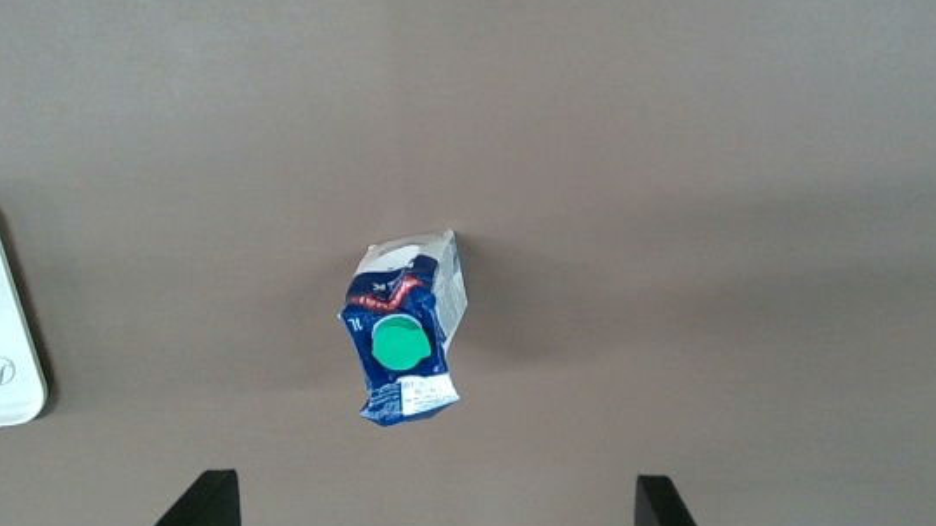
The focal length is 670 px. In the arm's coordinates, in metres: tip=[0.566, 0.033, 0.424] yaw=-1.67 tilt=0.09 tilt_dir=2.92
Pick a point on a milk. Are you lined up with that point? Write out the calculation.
Milk: pixel (403, 332)
Spot straight below the gripper: (476, 213)
Gap right in the picture: about -0.040 m
Gap up in the picture: about -0.039 m
Picture right, in the arm's axes = (cos(yaw), sin(yaw)) = (cos(-1.67), sin(-1.67)) = (-0.099, -0.995)
Picture up, in the arm's axes = (-sin(yaw), cos(yaw)) = (0.995, -0.099)
Move = gap right * picture right + gap up * picture up = -0.040 * (-0.099, -0.995) + (-0.039) * (0.995, -0.099) = (-0.035, 0.044) m
Target = tip + move = (0.566, 0.033) + (-0.035, 0.044) = (0.531, 0.077) m
Length of the move = sqrt((-0.035)^2 + 0.044^2) = 0.056 m
Lined up (within 0.02 m)? 0.056 >= 0.02, so no
